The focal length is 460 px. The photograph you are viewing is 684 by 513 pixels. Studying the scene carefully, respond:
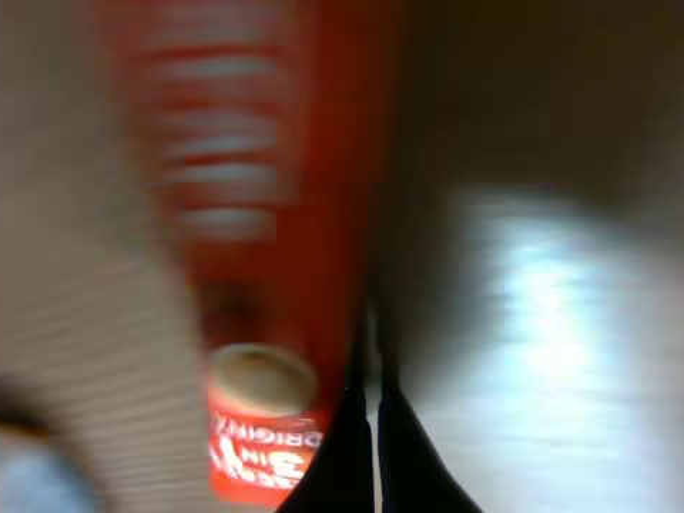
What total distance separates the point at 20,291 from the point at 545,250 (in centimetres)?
10.3

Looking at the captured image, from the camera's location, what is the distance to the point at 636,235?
6.6cm

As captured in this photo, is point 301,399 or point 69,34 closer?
point 69,34

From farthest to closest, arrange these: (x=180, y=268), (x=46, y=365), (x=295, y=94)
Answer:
1. (x=46, y=365)
2. (x=180, y=268)
3. (x=295, y=94)

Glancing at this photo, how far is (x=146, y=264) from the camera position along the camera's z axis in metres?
0.088

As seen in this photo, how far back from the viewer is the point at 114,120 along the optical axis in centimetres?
7.3

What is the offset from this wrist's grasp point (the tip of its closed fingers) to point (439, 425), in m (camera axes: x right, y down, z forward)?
(0.016, 0.001, 0.001)

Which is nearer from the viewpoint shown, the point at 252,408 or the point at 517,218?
the point at 517,218

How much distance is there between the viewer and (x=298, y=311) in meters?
0.086

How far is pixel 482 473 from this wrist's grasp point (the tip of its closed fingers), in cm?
3.2

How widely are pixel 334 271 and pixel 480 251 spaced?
0.082 feet

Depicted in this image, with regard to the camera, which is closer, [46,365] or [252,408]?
[252,408]

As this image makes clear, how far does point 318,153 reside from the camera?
0.227 feet

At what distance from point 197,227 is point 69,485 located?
0.092m

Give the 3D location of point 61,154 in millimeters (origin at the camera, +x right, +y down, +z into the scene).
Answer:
(-47, -17, 79)

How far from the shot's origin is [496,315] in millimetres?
79

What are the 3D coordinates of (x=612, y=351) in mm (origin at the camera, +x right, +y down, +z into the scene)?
(47, 16, 78)

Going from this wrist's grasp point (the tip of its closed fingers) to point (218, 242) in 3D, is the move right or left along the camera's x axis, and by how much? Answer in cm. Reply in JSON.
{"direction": "left", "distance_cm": 2.6}

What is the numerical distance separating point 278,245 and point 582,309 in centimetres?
5.2

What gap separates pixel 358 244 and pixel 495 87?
3.2 centimetres

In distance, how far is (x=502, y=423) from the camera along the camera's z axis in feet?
0.303

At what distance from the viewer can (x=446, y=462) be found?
10.3 cm

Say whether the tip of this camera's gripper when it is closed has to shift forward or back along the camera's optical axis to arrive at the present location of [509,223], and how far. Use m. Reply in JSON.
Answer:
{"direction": "back", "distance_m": 0.026}

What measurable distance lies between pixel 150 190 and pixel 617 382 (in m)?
0.089

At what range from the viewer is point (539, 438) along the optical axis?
93mm

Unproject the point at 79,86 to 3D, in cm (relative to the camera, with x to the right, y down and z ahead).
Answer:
(-4.0, -2.6, 7.1)

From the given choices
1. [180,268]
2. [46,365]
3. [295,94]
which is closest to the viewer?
[295,94]
